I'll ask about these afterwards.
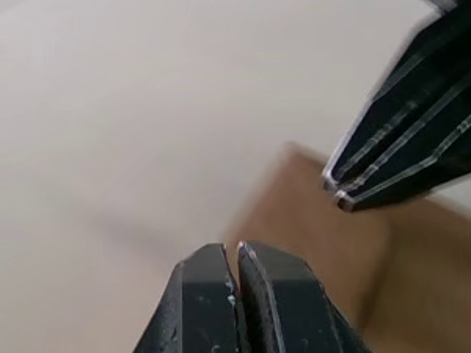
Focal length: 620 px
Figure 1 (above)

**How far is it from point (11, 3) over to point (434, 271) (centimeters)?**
Roughly 23.6 centimetres.

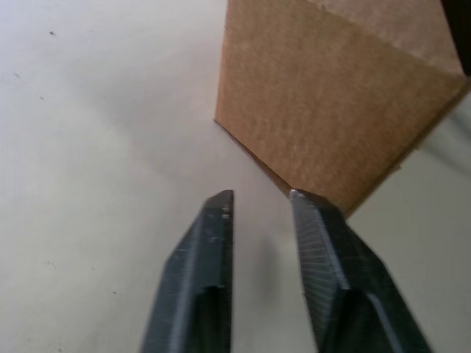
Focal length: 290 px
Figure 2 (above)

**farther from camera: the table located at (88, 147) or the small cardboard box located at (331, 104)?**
The table.

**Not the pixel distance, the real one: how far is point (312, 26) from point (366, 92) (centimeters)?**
Roughly 2.1 centimetres.

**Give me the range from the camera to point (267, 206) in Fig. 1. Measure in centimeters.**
Roughly 14.0 centimetres.

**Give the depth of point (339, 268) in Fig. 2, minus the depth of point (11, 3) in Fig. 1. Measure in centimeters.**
-23.2 centimetres.

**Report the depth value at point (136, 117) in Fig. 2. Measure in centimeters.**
Roughly 12.4 centimetres.

